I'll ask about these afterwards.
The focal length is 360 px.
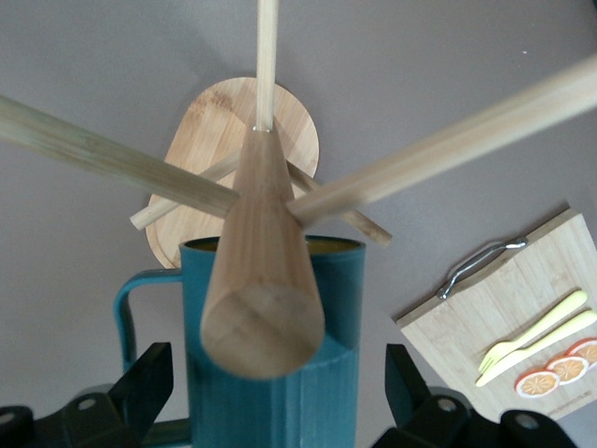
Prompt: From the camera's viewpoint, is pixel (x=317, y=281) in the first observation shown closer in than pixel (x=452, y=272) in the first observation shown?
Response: yes

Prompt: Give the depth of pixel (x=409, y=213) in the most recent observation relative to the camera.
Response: 390 mm

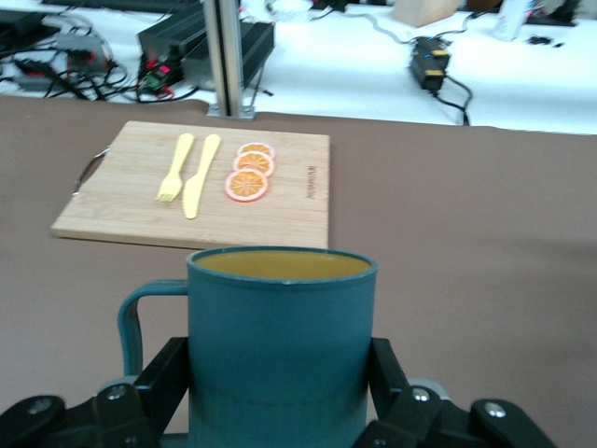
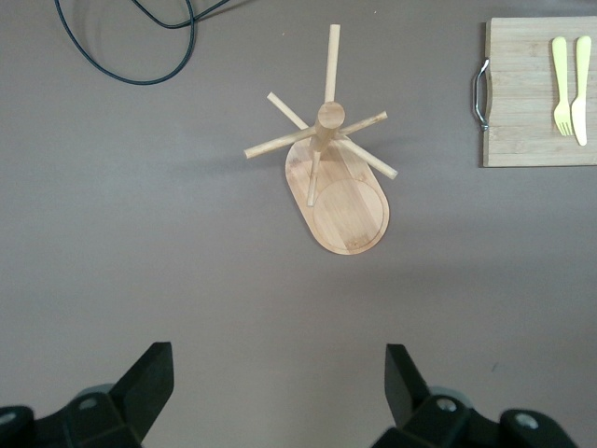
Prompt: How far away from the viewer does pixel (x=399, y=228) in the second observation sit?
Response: 471 mm

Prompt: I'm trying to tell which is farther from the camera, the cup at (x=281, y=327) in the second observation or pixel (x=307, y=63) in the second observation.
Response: pixel (x=307, y=63) in the second observation

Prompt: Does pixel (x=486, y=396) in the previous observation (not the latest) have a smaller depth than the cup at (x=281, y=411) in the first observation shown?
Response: no

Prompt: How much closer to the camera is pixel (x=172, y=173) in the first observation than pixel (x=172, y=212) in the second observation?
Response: 348 mm

